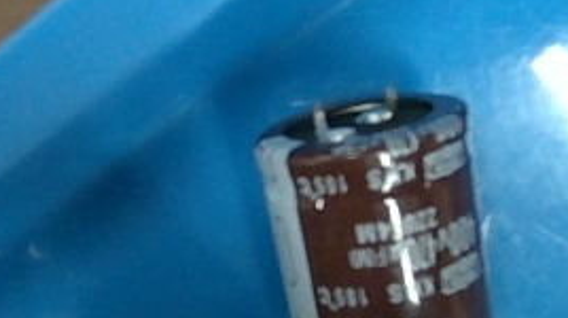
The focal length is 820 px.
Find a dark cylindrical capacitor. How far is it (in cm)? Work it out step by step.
Position in the image: (369, 183)
Endpoints: (287, 295), (481, 253)
Size in pixels = sqrt((481 - 287)**2 + (295 - 253)**2) = 198 px
Physical size ~ 2.7 cm
Distance from the camera = focal length * physical size / size in pixels = 820 * 2.7 / 198 = 11.2 cm
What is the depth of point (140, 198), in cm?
13.9
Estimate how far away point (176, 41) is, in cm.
10.3
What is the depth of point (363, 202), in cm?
10.6
